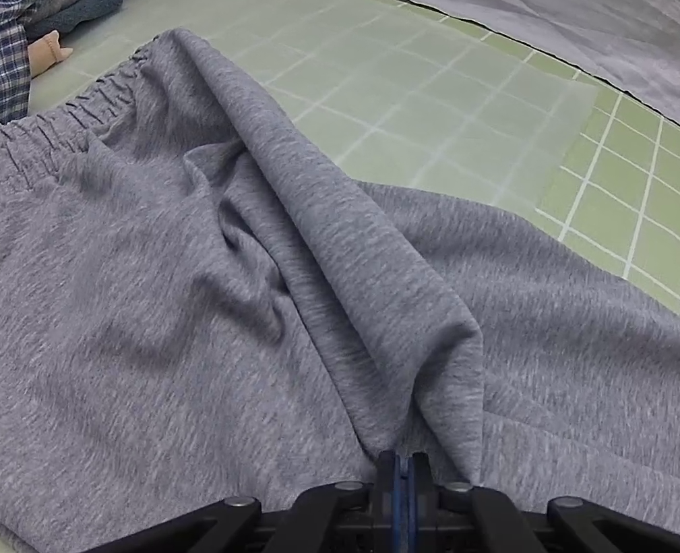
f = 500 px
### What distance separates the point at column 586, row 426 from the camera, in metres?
Around 0.165 m

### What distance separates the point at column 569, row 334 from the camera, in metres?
Around 0.179 m

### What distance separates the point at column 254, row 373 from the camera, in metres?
Around 0.151 m

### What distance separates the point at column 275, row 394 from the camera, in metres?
Around 0.148 m

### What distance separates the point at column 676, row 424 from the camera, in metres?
Around 0.162 m

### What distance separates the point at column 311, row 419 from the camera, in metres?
Around 0.145 m

